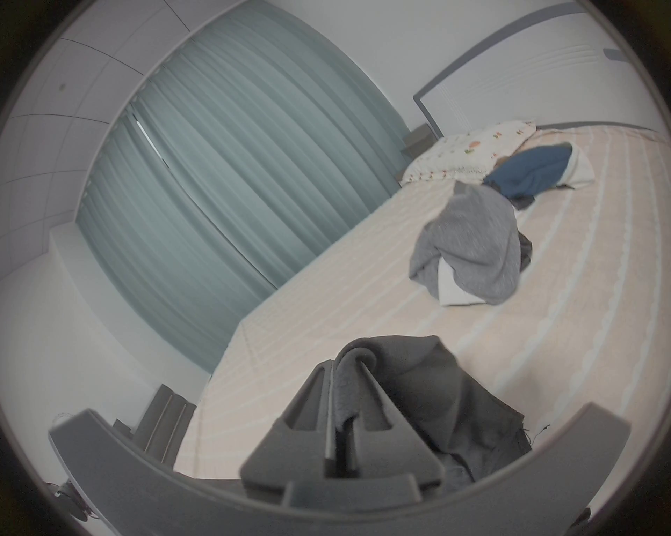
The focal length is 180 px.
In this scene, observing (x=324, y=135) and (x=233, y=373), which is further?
(x=324, y=135)

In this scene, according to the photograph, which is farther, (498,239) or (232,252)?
(232,252)

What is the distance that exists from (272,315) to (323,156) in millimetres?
1139

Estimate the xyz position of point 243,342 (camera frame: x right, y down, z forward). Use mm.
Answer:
(-487, 394, 859)

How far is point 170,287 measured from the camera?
138.4 centimetres

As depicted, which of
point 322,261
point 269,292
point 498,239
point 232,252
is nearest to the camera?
point 498,239

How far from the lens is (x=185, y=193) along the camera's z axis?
1.141m

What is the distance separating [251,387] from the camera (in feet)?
1.562

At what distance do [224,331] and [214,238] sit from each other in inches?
37.74

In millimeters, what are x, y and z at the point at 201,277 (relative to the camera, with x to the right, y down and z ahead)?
(-1194, 79, 1392)

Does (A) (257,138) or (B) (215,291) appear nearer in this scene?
(A) (257,138)

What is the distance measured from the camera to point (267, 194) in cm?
124.6

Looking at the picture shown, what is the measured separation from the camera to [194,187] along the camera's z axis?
3.732 feet

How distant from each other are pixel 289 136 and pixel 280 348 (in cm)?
136.0

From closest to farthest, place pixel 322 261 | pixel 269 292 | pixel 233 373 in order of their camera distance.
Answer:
pixel 233 373 → pixel 322 261 → pixel 269 292

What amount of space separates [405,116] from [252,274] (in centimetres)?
179.5

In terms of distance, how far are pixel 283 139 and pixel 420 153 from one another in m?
1.052

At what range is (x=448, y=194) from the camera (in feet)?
1.867

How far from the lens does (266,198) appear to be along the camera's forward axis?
1254 mm

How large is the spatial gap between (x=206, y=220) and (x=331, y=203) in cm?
102.1

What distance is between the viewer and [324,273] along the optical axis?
0.823 meters

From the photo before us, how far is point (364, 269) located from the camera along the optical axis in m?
0.592

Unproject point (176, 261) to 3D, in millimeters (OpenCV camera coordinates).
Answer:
(-1433, -66, 1311)
